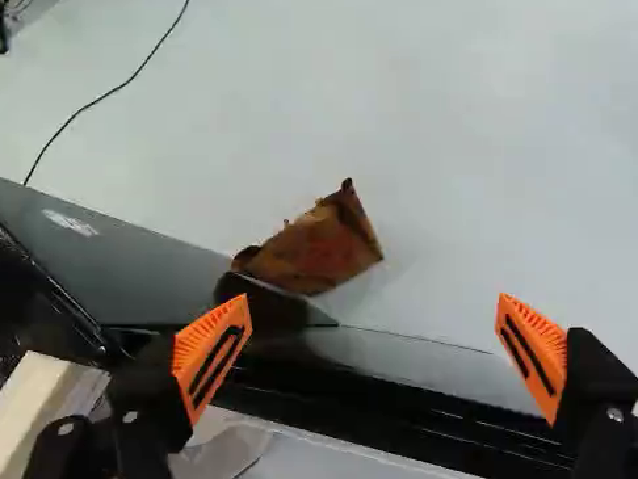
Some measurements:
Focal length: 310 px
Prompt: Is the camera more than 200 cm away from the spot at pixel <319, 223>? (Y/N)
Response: N.

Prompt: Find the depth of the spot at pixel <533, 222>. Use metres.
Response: 0.923

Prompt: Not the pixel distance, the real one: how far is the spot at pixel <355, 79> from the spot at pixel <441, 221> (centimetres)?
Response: 72.9

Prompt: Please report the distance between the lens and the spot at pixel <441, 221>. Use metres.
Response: 1.024

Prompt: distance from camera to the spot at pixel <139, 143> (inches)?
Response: 62.9

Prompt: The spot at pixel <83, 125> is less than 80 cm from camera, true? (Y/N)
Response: N.

